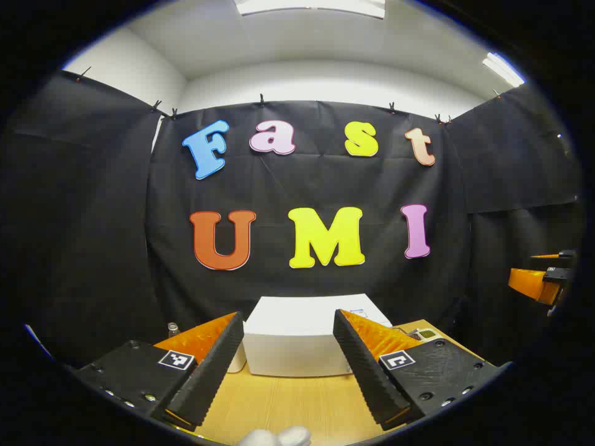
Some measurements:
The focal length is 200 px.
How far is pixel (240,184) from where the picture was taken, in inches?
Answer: 33.3 in
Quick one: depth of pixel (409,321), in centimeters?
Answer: 79.2 cm
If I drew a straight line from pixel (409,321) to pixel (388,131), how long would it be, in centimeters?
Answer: 116.7 cm
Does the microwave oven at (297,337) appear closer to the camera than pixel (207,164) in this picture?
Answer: yes
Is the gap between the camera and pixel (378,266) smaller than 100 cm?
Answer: yes
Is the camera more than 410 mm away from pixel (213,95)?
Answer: yes
